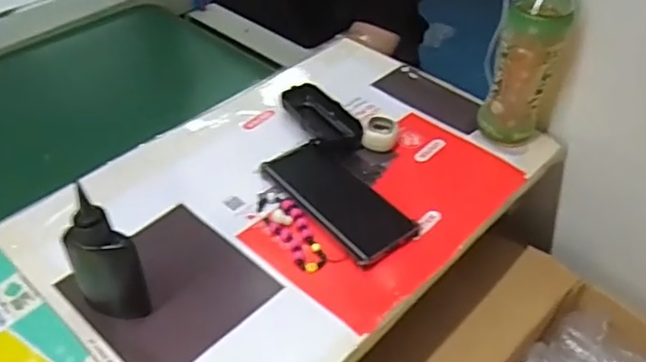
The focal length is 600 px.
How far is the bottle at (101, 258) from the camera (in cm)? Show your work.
Opposite edges: (78, 183), (124, 319)
True size parallel to the image plane ~ 11.2 cm
Size in the image = sqrt((124 - 78)**2 + (319 - 183)**2) = 144 px
Depth = focal length * true size / size in the image = 600 * 11.2 / 144 = 46.7 cm
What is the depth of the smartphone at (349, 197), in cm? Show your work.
Opposite edges: (289, 151), (392, 251)
True size parallel to the image plane ~ 14.6 cm
Size in the image = sqrt((392 - 289)**2 + (251 - 151)**2) = 144 px
Depth = focal length * true size / size in the image = 600 * 14.6 / 144 = 60.8 cm
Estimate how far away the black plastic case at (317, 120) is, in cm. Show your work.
Opposite edges: (288, 89), (356, 147)
True size parallel to the image plane ~ 10.3 cm
Size in the image = sqrt((356 - 288)**2 + (147 - 89)**2) = 89 px
Depth = focal length * true size / size in the image = 600 * 10.3 / 89 = 69.4 cm
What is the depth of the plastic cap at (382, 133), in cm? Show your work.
Opposite edges: (379, 114), (379, 152)
True size parallel to the image plane ~ 4.2 cm
Size in the image = 152 - 114 = 38 px
Depth = focal length * true size / size in the image = 600 * 4.2 / 38 = 66.3 cm
